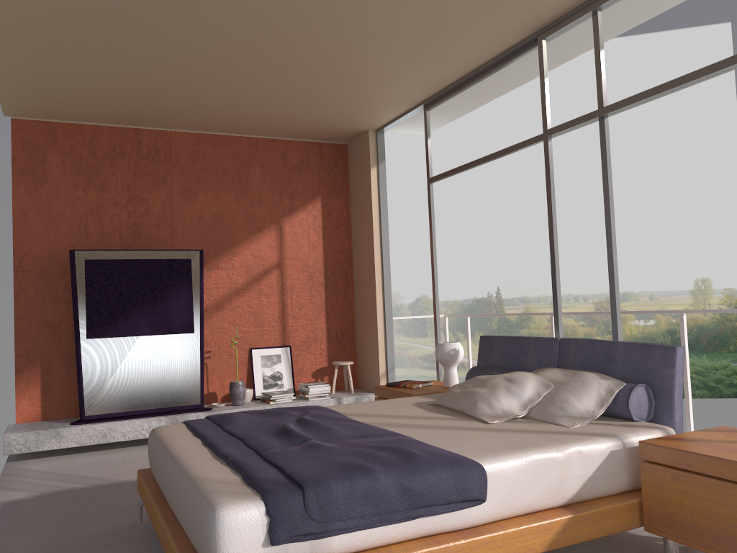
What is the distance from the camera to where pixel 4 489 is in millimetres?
4614

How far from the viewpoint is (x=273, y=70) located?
5185mm

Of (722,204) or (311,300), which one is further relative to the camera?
(722,204)

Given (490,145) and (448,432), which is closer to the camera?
(448,432)

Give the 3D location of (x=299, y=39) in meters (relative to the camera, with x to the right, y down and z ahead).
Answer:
(-0.50, -1.72, 4.62)

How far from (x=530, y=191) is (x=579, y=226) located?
2.10 m

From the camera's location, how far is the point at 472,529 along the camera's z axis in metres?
2.51

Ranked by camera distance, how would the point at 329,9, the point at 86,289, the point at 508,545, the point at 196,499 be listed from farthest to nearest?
the point at 86,289
the point at 329,9
the point at 508,545
the point at 196,499

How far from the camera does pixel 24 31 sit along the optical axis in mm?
4302

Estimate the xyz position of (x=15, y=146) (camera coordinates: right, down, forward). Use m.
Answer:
(-3.35, -1.23, 6.06)

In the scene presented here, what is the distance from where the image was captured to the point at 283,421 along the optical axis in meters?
3.43

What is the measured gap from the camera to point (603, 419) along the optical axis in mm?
3288

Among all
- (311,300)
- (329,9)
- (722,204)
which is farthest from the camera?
(722,204)

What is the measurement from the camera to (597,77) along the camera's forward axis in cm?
421

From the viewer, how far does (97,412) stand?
577cm

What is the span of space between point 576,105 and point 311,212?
60.0ft

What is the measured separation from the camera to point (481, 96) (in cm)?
609

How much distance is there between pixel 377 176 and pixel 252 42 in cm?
265

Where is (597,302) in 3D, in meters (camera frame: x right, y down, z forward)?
(8.04, 0.92, 22.39)

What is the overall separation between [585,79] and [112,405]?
21354mm

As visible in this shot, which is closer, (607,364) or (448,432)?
(448,432)

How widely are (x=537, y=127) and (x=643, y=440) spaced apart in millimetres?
21789

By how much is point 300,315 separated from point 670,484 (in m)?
4.97
